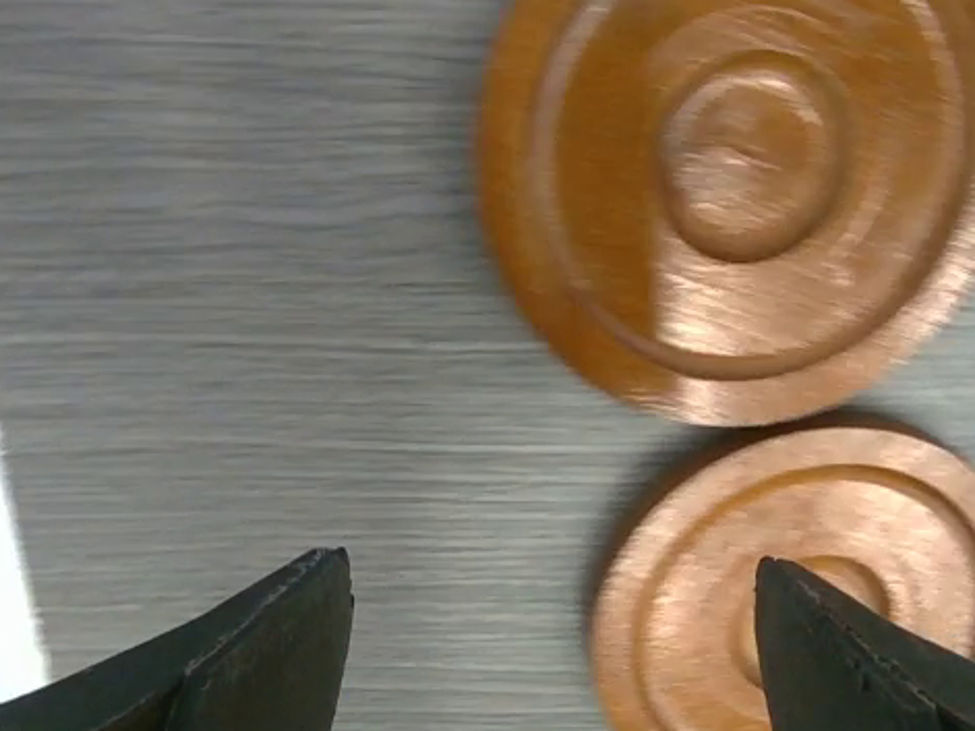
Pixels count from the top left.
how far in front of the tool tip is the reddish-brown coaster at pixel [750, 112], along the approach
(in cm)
8.3

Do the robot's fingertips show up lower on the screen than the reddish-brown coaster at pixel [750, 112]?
yes

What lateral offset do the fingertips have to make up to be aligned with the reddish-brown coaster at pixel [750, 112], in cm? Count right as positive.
3.9

